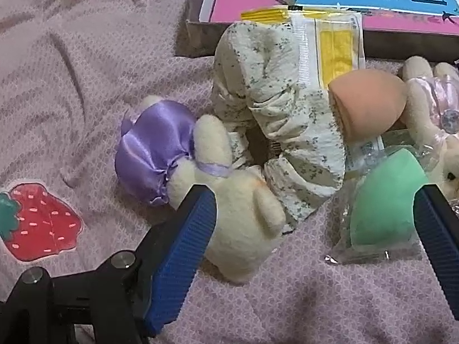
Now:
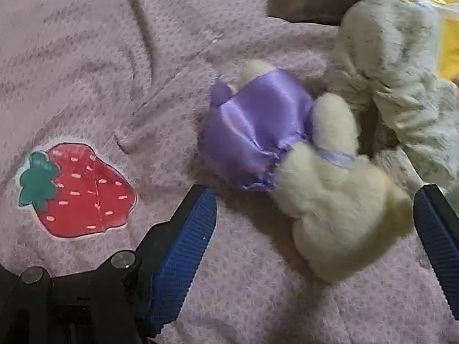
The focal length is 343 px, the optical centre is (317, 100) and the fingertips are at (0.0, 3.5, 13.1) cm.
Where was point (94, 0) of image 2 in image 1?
[36, 62]
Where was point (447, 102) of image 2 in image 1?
[318, 107]
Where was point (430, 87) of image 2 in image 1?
[298, 96]
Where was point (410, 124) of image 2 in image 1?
[281, 133]
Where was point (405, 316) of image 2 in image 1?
[318, 312]
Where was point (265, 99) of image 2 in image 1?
[153, 126]
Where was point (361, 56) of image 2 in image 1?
[229, 79]
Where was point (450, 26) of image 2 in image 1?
[328, 37]
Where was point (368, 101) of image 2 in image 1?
[251, 117]
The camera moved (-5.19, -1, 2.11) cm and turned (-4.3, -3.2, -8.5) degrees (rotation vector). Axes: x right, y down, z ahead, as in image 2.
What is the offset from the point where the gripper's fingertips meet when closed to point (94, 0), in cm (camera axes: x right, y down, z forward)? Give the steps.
Match in image 1: (36, 62)
Lens distortion: too large to triangulate
Depth ≈ 18.9 cm
Right of the camera ≈ -15.1 cm
Down from the camera ≈ -6.8 cm
From the fingertips = (right, down, depth) − fingertips = (-15.1, -6.8, 18.9) − (0.0, 3.5, 13.1) = (-15.1, -10.3, 5.8) cm
Would closing now pinch that exact spot? no
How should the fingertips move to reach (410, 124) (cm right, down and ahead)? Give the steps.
Match in image 1: (281, 133)
Lens distortion: small
With the camera's turn undone = (281, 133) rotated by (4.3, 3.2, 8.5) degrees = (298, 103)
Disparity in x = 298 − 410 = -112 px
Pixels from centre = 298 − 317 = -19 px
Depth = (focal length × move right − pixels from centre × move ahead) / disparity = (343 × (-5.19) − (-19) × 2.11) / (-112) = (-1780.17 − (-40.09)) / (-112) = -1740.08 / (-112) = 15.5 cm
Right of the camera = (x − centre x) × depth / focal length = (410 − 317) × 15.5 / 343 = 4.2 cm
Down from the camera = (y − centre y) × depth / focal length = (124 − 100) × 15.5 / 343 = 1.1 cm
From the fingertips = (right, down, depth) − fingertips = (4.2, 1.1, 15.5) − (0.0, 3.5, 13.1) = (4.2, -2.4, 2.4) cm
Would closing now pinch that exact spot? no
